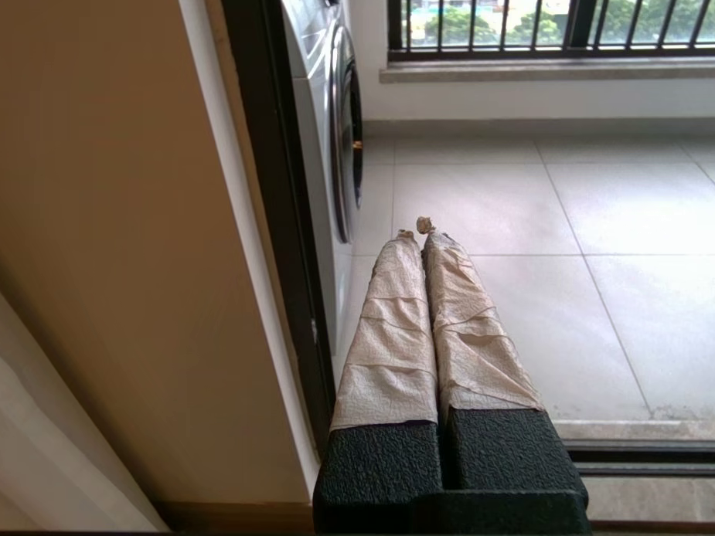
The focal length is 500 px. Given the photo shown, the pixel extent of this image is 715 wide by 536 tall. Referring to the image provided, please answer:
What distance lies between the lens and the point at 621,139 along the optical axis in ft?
7.516

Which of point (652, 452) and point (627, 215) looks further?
point (627, 215)

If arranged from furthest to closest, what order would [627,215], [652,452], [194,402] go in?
[627,215], [652,452], [194,402]

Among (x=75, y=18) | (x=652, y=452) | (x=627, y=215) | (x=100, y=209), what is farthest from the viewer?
(x=627, y=215)

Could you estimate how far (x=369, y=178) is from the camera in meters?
2.090

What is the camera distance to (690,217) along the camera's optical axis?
1812 mm

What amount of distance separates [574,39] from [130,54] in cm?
244.2

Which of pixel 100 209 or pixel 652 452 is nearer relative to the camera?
pixel 100 209

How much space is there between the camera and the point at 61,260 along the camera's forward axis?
0.592 meters

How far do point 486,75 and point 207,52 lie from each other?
204.8cm

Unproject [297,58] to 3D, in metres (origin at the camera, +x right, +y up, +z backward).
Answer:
(-0.095, 0.341, -0.827)

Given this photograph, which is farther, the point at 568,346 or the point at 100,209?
the point at 568,346

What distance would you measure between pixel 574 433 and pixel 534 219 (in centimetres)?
90.4

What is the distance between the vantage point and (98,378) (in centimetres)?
75.1

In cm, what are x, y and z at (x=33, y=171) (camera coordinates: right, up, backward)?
(-32.1, 9.5, -51.0)

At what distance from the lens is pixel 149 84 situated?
0.435m

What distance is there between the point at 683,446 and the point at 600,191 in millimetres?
1180

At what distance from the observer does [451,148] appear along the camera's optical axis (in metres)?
2.276

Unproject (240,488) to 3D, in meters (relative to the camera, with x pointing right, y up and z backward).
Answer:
(-0.220, -0.420, -0.953)

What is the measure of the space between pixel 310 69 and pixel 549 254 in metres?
1.113

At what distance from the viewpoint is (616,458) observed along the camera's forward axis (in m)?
1.056

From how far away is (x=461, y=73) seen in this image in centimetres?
225.2

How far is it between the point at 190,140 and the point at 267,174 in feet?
0.425
